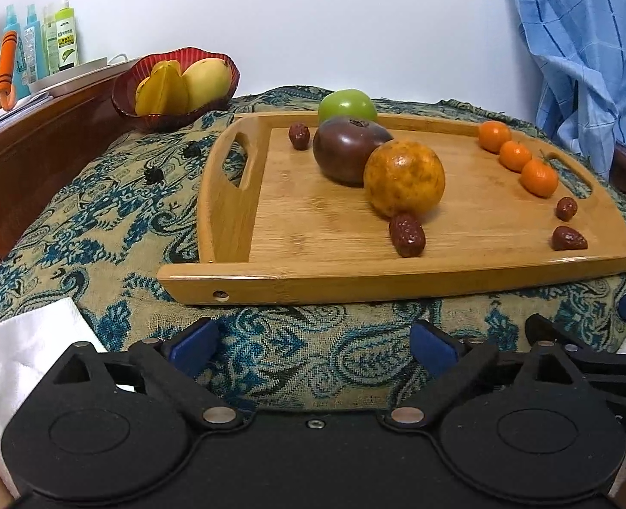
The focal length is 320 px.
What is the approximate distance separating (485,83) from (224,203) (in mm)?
768

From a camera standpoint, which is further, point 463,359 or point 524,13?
point 524,13

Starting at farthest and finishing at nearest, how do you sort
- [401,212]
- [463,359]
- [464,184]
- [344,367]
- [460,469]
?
[464,184] > [401,212] > [344,367] > [463,359] > [460,469]

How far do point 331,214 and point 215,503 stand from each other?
0.633 ft

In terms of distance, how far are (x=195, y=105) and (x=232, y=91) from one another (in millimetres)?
74

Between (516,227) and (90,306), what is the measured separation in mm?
308

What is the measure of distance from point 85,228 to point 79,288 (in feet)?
0.257

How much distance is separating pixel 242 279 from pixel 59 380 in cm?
9.6

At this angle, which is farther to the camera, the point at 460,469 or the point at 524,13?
the point at 524,13

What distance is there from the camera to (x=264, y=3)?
0.521 metres

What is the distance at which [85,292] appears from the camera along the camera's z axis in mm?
174

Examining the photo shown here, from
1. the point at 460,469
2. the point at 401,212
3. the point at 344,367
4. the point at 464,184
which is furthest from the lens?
the point at 464,184

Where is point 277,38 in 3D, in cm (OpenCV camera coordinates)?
(-7.8, -46.4, 57.6)

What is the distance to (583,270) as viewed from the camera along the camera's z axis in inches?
6.58

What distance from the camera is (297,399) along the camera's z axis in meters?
0.135

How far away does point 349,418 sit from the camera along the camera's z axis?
0.061m

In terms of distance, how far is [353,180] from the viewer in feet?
0.774

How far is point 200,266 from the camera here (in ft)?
0.499

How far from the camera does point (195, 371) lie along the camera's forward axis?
11.9cm

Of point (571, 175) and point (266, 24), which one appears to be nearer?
point (571, 175)

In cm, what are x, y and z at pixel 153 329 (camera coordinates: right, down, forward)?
(-8.7, 4.1, 15.6)

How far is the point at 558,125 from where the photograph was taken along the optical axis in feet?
1.989

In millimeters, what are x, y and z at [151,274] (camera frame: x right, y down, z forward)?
(-102, 13, 184)
